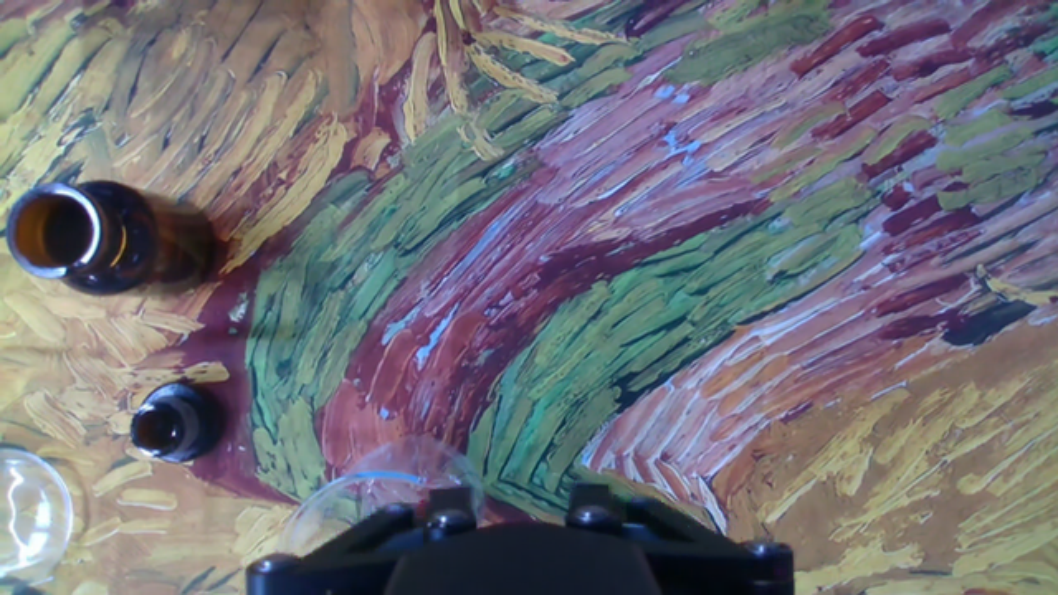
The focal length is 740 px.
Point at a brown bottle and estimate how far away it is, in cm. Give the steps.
Pixel: (101, 237)
Endpoints: (110, 182), (110, 293)
Apparent span = 293 - 182 = 111 px
True span: about 5.2 cm
Distance from the camera = focal length * true span / apparent span = 740 * 5.2 / 111 = 34.7 cm
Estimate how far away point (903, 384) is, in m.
0.422
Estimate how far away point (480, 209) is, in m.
0.424
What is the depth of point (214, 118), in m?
0.425
